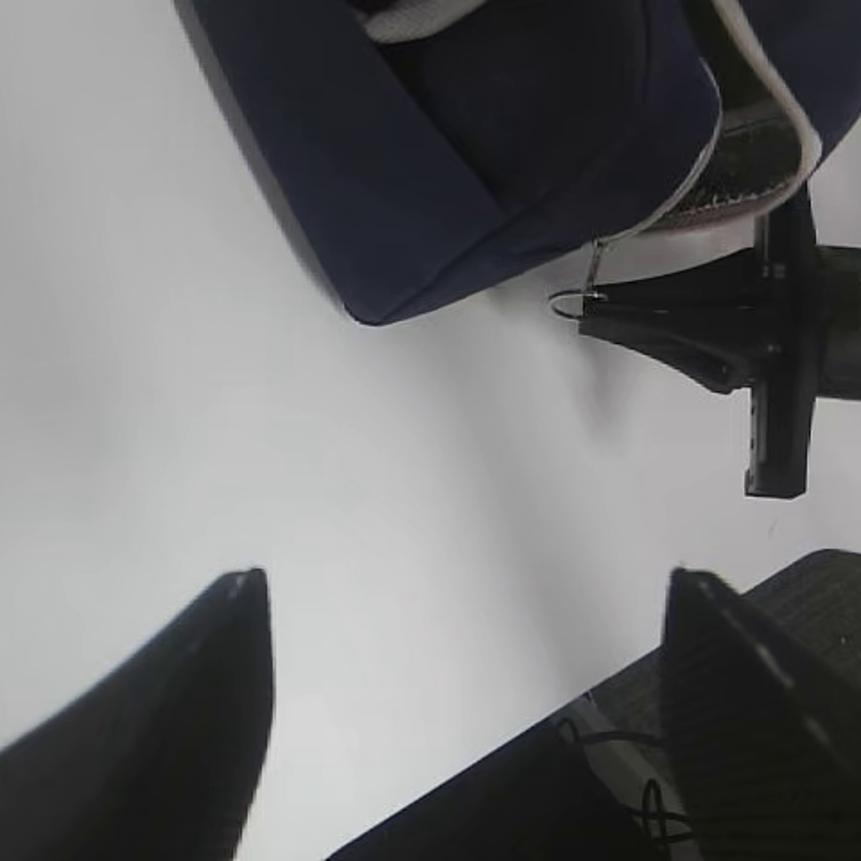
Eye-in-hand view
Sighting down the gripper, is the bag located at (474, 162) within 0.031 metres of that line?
no
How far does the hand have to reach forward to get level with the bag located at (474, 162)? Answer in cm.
Approximately 20.7 centimetres.
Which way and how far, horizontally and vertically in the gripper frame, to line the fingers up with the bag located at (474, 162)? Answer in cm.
Right: 0.9 centimetres, up: 4.1 centimetres.
